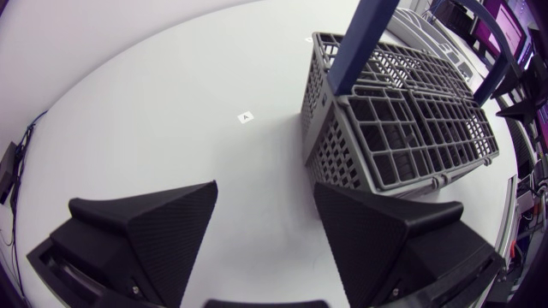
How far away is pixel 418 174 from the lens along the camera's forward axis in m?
0.086

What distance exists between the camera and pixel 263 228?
18.2 centimetres

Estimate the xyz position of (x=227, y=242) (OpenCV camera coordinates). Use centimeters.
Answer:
(-3.9, 10.4, 17.4)

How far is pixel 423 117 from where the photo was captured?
10.6 cm

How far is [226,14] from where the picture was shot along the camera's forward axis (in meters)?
0.421

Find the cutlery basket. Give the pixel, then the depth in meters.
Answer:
(402, 128), 0.103 meters

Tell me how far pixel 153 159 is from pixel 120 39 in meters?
0.380

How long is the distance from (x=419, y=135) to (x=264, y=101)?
0.665ft

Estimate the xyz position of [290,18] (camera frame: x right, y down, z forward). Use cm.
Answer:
(6.1, -29.7, 40.7)

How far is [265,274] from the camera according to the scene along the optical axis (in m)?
0.158

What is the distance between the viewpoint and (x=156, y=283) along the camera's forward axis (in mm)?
48

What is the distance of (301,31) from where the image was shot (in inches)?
14.67

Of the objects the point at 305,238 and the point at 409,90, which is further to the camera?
the point at 305,238

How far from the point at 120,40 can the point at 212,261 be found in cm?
52.4

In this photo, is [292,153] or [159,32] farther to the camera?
[159,32]

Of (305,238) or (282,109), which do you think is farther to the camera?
(282,109)

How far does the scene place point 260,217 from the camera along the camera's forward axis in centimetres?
18.8

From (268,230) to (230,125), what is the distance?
0.446 ft
